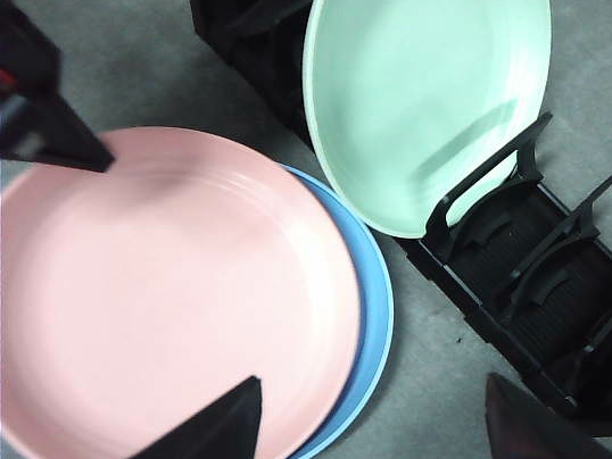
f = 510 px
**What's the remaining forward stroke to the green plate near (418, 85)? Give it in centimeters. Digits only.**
24.4

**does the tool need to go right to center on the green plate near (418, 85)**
Yes.

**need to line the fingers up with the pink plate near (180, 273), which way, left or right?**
left

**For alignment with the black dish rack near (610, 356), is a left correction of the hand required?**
No.

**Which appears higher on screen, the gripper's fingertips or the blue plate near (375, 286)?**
The blue plate near (375, 286).

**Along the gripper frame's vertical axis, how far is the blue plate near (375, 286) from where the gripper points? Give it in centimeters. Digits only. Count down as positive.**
5.7

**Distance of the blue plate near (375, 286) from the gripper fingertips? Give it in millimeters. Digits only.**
204

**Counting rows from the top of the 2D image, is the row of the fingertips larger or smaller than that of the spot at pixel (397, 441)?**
Smaller.

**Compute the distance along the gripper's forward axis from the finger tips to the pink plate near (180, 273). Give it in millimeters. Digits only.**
193

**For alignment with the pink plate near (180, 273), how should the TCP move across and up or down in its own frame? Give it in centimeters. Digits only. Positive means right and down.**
-12.0, 4.6

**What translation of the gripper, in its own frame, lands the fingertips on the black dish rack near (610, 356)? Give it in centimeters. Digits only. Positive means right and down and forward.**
16.0, 10.9, 19.8

